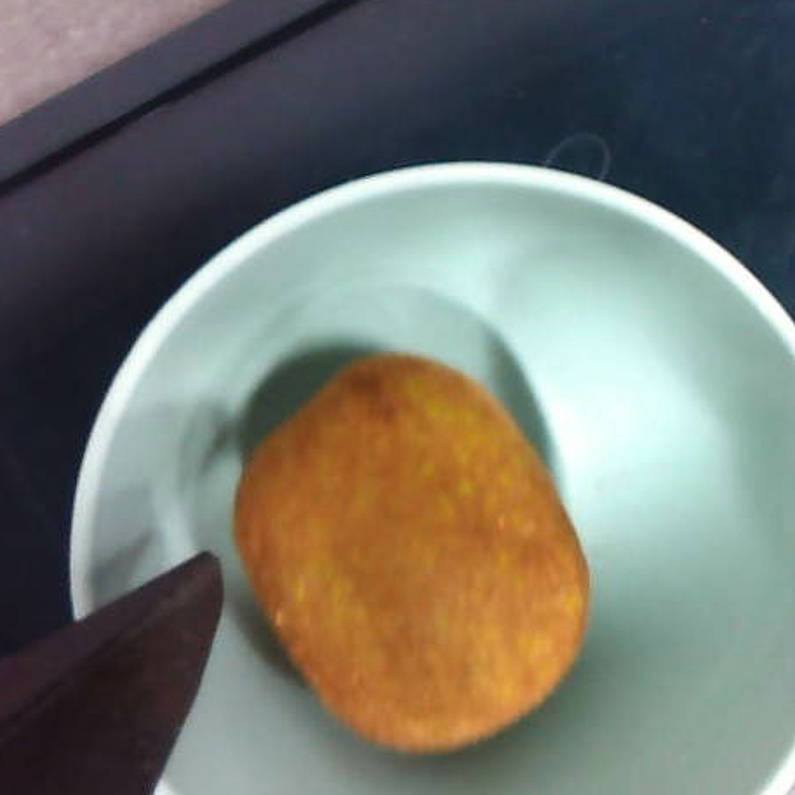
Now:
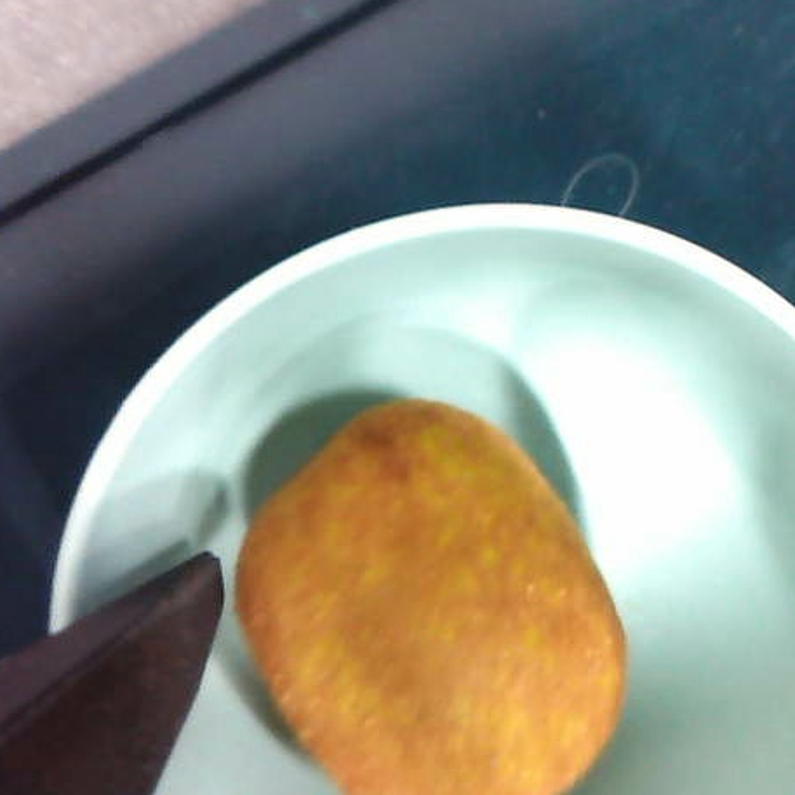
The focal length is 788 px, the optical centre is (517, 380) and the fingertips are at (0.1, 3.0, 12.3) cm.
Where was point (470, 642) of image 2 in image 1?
[448, 565]
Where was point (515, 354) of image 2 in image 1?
[495, 313]
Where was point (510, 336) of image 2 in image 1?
[490, 296]
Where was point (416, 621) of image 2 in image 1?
[400, 545]
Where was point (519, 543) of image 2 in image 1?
[493, 478]
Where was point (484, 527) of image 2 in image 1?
[462, 464]
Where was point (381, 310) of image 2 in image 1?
[371, 268]
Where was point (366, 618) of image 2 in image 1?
[354, 542]
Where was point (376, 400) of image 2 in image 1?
[366, 354]
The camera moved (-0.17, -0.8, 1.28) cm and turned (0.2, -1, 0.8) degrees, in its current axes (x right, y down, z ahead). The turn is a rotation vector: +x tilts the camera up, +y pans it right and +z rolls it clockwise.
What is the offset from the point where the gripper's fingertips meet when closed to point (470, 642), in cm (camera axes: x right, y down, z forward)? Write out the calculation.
Match in image 1: (448, 565)
Lens distortion: small
Corrected for the turn = (448, 565) rotated by (-0.2, 1, -0.8) degrees = (464, 569)
Shift in y = 569 − 642 = -73 px
Pixels from centre = 569 − 380 = 189 px
Depth = (focal length × move down − pixels from centre × move ahead) ÷ shift = (788 × (-0.8) − 189 × 1.28) ÷ (-73) = (-630.4 − 241.92) ÷ (-73) = -872.32 ÷ (-73) = 11.9 cm
Right of the camera = (x − centre x) × depth ÷ focal length = (470 − 517) × 11.9 ÷ 788 = -0.7 cm
Down from the camera = (y − centre y) × depth ÷ focal length = (642 − 380) × 11.9 ÷ 788 = 4.0 cm
Offset = (right, down, depth) − fingertips = (-0.7, 4.0, 11.9) − (0.1, 3.0, 12.3) = (-0.8, 1.0, -0.4) cm
Between the fingers? yes
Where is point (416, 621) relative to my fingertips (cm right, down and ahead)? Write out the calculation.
Match in image 1: (400, 545)
Lens distortion: small
Corrected for the turn = (400, 545) rotated by (-0.2, 1, -0.8) degrees = (416, 549)
Shift in y = 549 − 621 = -72 px
Pixels from centre = 549 − 380 = 169 px
Depth = (focal length × move down − pixels from centre × move ahead) ÷ shift = (788 × (-0.8) − 169 × 1.28) ÷ (-72) = (-630.4 − 216.32) ÷ (-72) = -846.72 ÷ (-72) = 11.8 cm
Right of the camera = (x − centre x) × depth ÷ focal length = (416 − 517) × 11.8 ÷ 788 = -1.5 cm
Down from the camera = (y − centre y) × depth ÷ focal length = (621 − 380) × 11.8 ÷ 788 = 3.6 cm
Offset = (right, down, depth) − fingertips = (-1.5, 3.6, 11.8) − (0.1, 3.0, 12.3) = (-1.6, 0.6, -0.5) cm
Between the fingers? yes
